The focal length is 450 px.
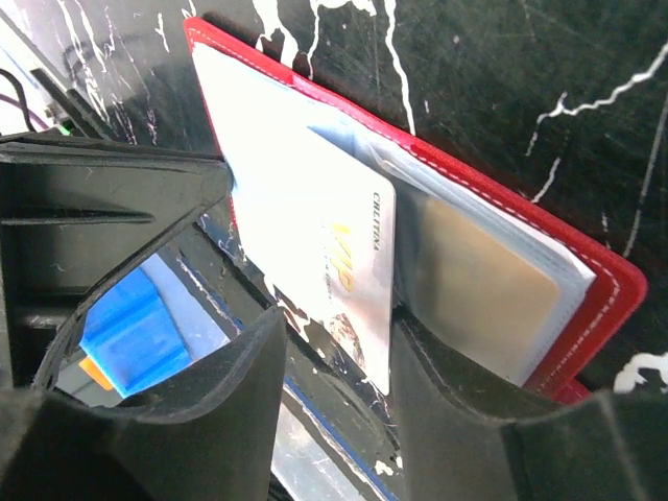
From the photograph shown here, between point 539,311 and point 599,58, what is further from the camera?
point 539,311

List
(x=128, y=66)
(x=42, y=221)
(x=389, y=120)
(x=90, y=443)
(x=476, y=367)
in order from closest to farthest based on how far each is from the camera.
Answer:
1. (x=90, y=443)
2. (x=476, y=367)
3. (x=389, y=120)
4. (x=42, y=221)
5. (x=128, y=66)

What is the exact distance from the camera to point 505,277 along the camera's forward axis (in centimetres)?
10.4

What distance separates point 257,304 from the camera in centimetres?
30.5

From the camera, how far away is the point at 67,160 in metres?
0.158

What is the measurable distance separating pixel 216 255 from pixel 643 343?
0.272 meters

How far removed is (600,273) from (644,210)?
0.015 m

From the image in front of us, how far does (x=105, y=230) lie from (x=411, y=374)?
0.133 m

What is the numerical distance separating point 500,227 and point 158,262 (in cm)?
46.5

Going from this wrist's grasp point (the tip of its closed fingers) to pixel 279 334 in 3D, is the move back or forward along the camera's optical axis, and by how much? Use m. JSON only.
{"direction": "back", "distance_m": 0.023}

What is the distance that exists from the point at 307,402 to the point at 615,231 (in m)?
0.283

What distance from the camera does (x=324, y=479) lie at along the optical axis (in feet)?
1.431

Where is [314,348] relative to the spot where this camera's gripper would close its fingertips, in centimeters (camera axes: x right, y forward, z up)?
(-1.2, 10.2, -3.4)

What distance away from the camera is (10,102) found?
1.489 feet

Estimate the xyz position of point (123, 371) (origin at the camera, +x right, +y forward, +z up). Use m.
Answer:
(-0.293, 0.631, -0.168)

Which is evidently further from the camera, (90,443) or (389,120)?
(389,120)

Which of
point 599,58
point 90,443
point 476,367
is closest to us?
point 90,443

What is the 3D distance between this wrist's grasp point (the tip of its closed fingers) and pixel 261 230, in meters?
0.064

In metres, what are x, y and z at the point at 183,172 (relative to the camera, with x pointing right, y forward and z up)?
(-0.058, 0.175, 0.030)

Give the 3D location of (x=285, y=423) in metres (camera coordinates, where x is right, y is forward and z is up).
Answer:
(-0.046, 0.426, -0.163)

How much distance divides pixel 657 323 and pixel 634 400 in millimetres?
69

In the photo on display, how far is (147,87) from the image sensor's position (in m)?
0.234

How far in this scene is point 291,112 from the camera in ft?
0.440

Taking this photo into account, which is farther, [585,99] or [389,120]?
[389,120]

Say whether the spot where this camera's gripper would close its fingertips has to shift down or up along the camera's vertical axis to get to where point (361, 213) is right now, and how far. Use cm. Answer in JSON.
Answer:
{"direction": "up", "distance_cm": 3.1}

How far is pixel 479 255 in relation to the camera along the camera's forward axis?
0.351ft

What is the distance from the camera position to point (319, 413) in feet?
1.055
